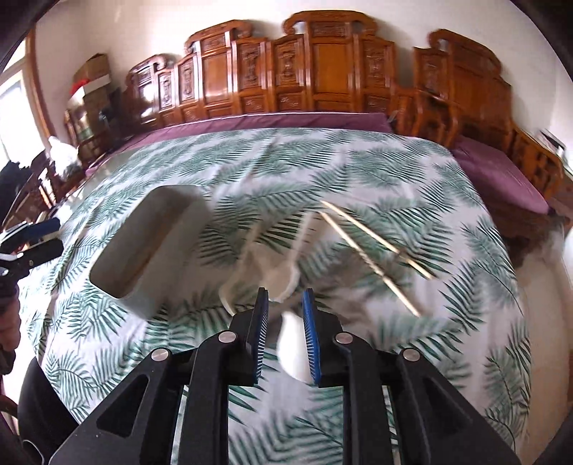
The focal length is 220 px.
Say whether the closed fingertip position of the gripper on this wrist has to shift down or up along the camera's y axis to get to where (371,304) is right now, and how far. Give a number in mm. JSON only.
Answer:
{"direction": "down", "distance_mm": 32}

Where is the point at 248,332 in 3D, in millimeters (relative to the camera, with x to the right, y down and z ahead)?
(-15, 36, 82)

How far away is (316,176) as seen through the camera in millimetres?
392

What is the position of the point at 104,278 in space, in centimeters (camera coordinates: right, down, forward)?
(-26.7, 5.4, 24.1)

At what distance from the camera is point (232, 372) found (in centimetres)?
6.3

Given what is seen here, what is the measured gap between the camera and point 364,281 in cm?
24.0

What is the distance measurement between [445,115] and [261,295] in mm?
856

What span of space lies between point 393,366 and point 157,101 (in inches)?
75.19

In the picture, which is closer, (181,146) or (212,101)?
(181,146)

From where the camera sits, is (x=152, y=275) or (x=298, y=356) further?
(x=152, y=275)

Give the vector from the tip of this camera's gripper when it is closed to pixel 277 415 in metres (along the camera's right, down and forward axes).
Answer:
(-0.009, 0.120, 0.025)

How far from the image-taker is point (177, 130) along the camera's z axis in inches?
45.46

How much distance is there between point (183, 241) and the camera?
274 millimetres

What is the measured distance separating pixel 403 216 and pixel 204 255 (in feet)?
0.978

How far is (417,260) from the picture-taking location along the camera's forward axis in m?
0.248

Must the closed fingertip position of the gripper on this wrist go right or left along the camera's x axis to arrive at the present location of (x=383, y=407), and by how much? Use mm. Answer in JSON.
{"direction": "right", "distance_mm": 26}

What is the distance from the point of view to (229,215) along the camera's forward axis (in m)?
0.341

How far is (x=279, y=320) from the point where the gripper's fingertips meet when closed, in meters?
0.100

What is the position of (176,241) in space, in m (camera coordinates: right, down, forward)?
(-0.139, 0.000, 0.260)

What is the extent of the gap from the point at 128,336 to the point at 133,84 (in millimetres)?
2029

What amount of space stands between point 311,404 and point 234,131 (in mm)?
695

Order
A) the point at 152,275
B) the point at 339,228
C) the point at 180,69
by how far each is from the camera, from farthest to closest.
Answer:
the point at 180,69, the point at 339,228, the point at 152,275

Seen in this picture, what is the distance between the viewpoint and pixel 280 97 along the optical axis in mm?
1059

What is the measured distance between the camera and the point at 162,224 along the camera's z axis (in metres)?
0.346

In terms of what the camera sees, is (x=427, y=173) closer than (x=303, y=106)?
Yes

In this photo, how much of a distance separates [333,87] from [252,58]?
0.511 meters

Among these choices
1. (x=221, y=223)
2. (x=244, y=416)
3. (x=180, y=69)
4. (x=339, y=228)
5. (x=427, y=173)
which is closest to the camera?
(x=244, y=416)
